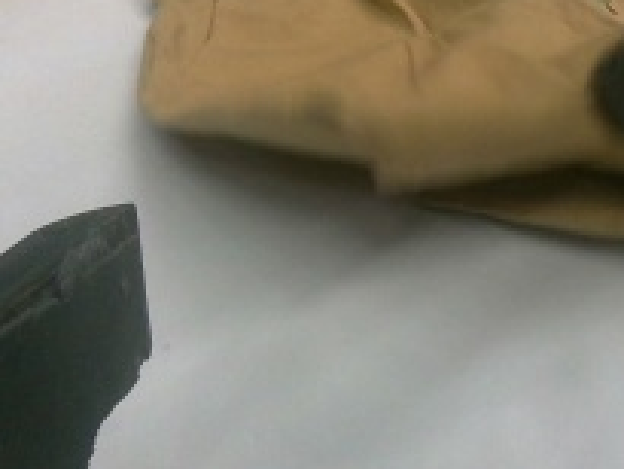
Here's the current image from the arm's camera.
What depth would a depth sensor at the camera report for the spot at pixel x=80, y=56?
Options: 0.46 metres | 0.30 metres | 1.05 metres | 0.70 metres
0.30 metres
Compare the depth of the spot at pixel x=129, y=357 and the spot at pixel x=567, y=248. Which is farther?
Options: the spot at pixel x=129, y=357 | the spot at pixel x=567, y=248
the spot at pixel x=567, y=248
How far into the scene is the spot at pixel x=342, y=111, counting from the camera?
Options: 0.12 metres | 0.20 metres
0.20 metres
